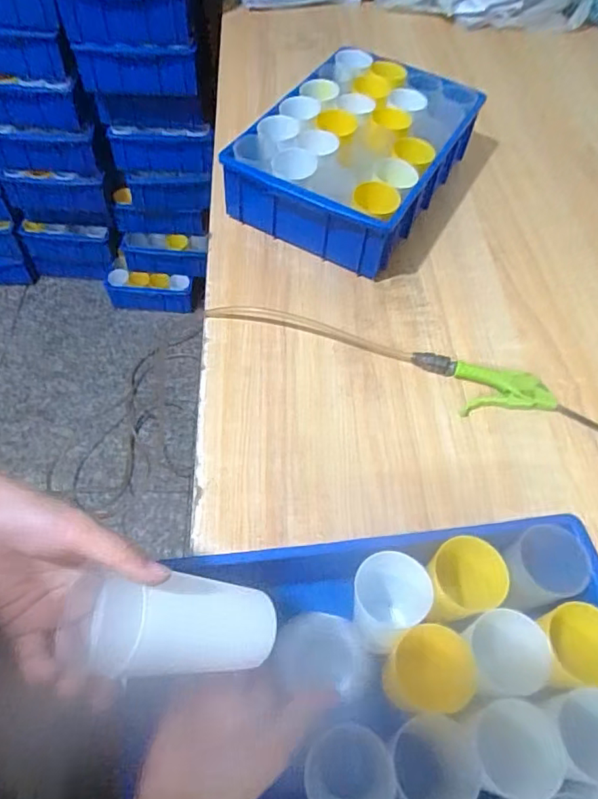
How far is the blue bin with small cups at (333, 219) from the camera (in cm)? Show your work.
Edge pixels: (222, 148), (410, 232)
Actual size: about 32.8 cm
Size in pixels = sqrt((410 - 222)^2 + (232 - 148)^2) = 206 px
Focal length: about 520 px
Distance = focal length * actual size / size in pixels = 520 * 32.8 / 206 = 82.8 cm
